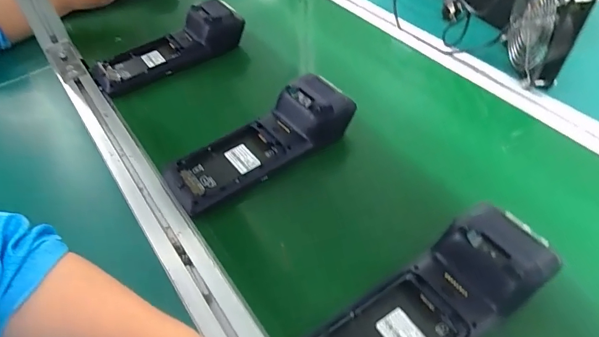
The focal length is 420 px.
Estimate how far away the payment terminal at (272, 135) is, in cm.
47.8
